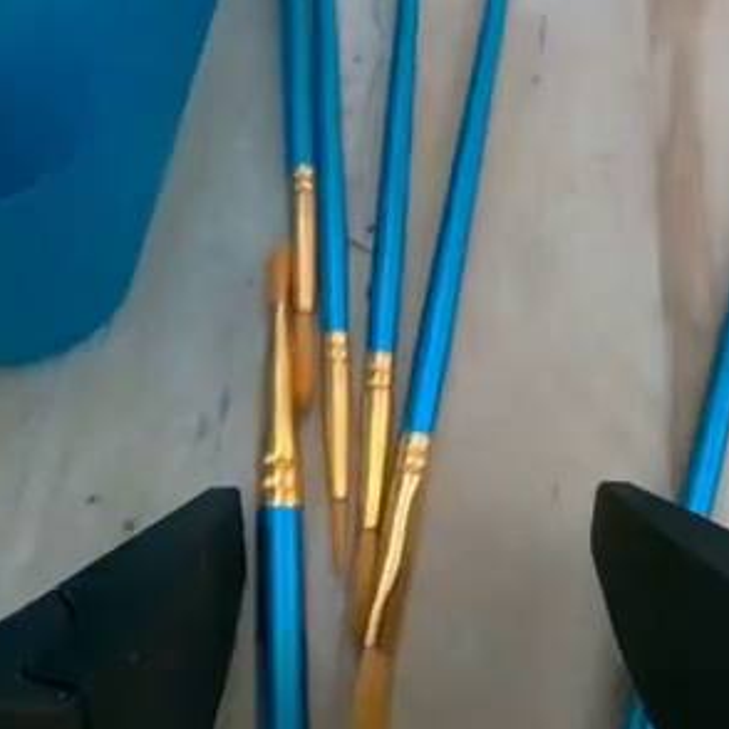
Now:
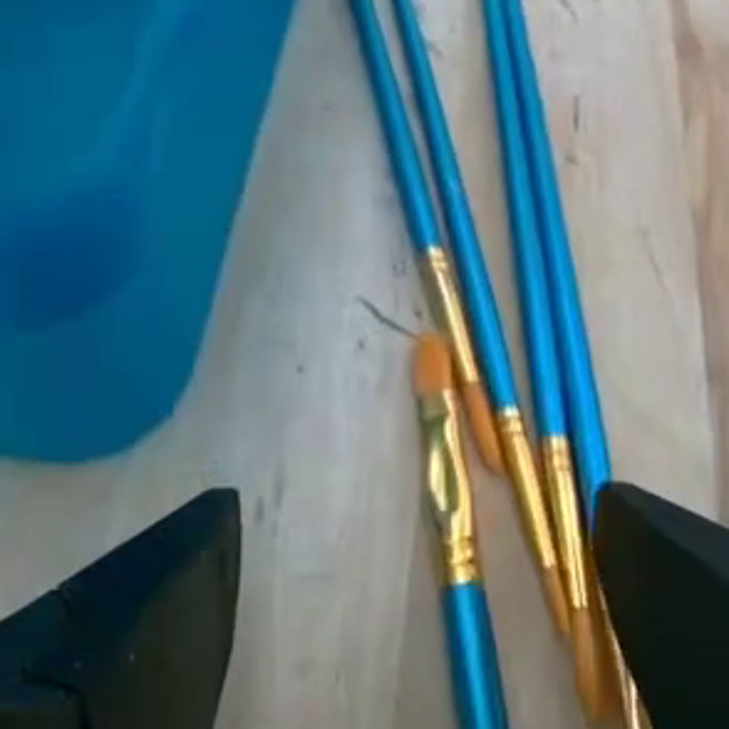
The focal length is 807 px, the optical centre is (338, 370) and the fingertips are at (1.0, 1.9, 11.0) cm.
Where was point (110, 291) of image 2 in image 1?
[54, 157]
